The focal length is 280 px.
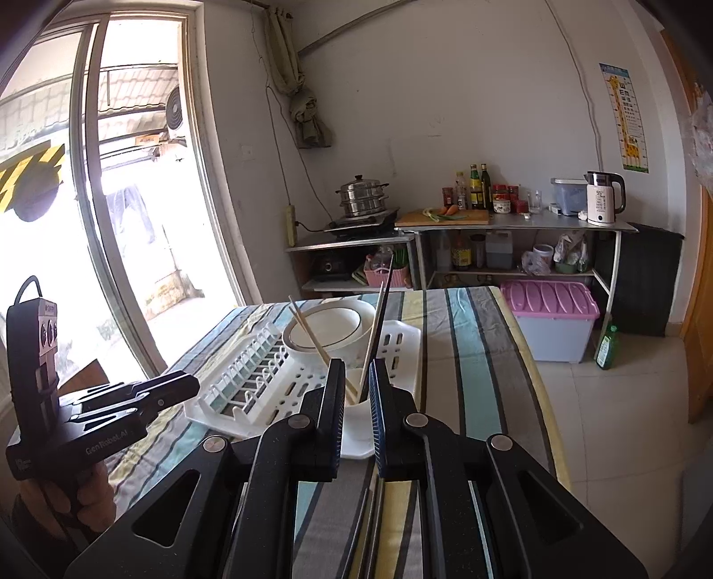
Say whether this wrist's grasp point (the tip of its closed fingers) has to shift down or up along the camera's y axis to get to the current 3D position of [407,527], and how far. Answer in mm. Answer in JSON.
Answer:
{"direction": "down", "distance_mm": 181}

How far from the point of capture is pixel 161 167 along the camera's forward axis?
2354mm

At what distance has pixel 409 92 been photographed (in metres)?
1.255

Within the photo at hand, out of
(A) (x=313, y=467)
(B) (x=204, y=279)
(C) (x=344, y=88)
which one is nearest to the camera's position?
(A) (x=313, y=467)

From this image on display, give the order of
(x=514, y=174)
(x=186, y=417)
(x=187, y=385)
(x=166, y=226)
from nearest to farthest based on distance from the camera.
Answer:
(x=187, y=385)
(x=186, y=417)
(x=514, y=174)
(x=166, y=226)

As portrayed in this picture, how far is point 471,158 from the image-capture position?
1296 millimetres

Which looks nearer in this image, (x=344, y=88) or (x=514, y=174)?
(x=514, y=174)

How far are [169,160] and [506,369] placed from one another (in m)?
3.406

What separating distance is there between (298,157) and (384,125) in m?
0.563

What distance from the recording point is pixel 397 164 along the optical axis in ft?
4.912

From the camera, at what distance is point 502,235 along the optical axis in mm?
1288

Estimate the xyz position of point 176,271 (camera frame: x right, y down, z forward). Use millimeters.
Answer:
(-2499, -391, 3269)

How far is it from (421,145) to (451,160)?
19.2cm

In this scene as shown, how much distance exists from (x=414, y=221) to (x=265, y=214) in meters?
0.764

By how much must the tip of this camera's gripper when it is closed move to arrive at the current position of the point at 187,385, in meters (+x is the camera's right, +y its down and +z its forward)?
(-0.129, 0.030, 0.046)

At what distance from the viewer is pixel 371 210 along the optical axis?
1394mm

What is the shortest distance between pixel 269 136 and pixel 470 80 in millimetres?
1199

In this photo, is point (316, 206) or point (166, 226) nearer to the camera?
point (316, 206)

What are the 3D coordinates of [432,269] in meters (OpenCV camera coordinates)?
(0.432, -0.163, 1.464)

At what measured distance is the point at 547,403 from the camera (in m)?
0.270

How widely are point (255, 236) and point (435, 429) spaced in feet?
4.584

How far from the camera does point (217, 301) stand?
274.2cm

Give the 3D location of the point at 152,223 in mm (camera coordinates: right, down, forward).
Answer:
(-2088, -775, 2193)

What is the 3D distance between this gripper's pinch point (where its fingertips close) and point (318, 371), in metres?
0.269

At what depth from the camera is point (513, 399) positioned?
298mm

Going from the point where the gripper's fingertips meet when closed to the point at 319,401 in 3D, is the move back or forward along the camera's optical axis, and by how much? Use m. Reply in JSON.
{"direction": "back", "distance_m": 0.039}

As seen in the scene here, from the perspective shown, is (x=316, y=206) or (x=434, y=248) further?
(x=316, y=206)
